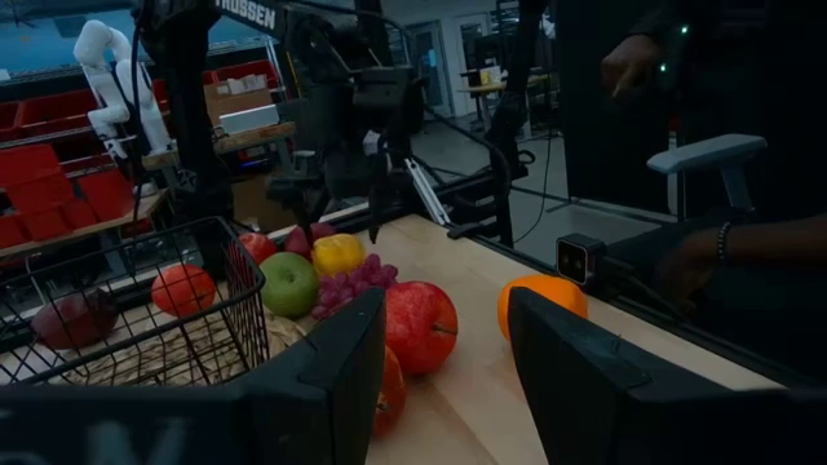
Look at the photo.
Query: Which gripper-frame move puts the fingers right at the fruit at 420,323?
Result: left: 0.3 inches, then down: 5.3 inches, then forward: 8.4 inches
